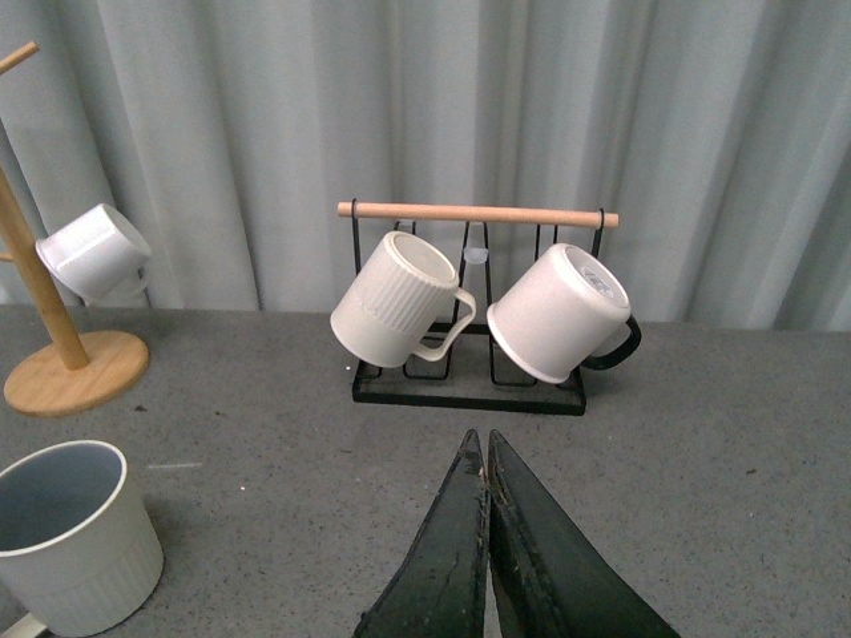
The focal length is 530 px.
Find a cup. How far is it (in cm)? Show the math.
Pixel: (400, 291)
Endpoints: (370, 362), (443, 256)
Size in pixels = sqrt((443 - 370)**2 + (362 - 256)**2) = 129 px
Physical size ~ 11.3 cm
Depth = focal length * physical size / size in pixels = 530 * 11.3 / 129 = 46.4 cm
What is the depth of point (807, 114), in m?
0.519
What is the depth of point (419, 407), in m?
0.507
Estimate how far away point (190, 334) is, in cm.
61.5
